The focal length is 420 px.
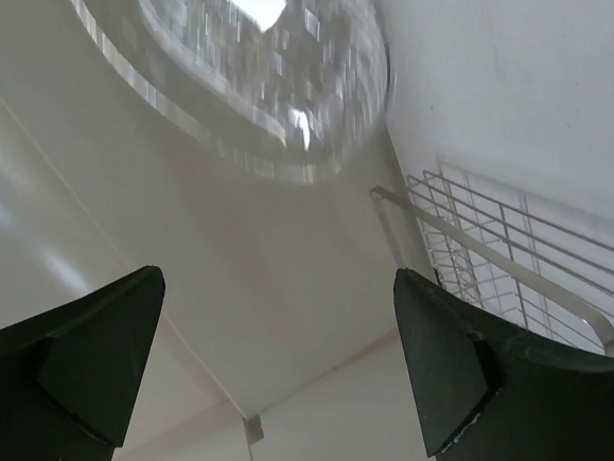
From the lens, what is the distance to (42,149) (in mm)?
619

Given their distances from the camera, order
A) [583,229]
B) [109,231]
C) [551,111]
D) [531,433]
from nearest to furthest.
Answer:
[531,433] < [551,111] < [583,229] < [109,231]

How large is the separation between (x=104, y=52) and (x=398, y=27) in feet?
1.38

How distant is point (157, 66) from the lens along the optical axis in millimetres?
631

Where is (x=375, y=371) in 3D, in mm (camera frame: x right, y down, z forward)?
(152, 311, 924)

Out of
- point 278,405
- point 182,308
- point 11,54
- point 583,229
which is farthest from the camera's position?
point 278,405

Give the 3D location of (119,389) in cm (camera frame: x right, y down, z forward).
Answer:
(-5.2, 4.4, 11.2)

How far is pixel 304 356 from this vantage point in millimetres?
918

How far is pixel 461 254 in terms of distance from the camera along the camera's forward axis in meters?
0.73

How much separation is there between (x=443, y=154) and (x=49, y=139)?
0.59m

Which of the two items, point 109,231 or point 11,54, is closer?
point 11,54

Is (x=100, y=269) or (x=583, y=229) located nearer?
(x=583, y=229)

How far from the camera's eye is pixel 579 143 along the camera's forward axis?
0.38m

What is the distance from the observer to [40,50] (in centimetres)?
57.2

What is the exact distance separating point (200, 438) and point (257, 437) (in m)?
0.14

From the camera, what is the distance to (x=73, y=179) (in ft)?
2.12

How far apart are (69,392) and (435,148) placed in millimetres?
620

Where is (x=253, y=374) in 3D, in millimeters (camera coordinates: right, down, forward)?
(-114, 310, 890)

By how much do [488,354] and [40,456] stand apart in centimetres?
8.8

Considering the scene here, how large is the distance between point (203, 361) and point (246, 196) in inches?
14.04

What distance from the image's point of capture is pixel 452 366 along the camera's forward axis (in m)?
0.09

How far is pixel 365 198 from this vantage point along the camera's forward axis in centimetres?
82.7

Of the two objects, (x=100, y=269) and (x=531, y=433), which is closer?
(x=531, y=433)
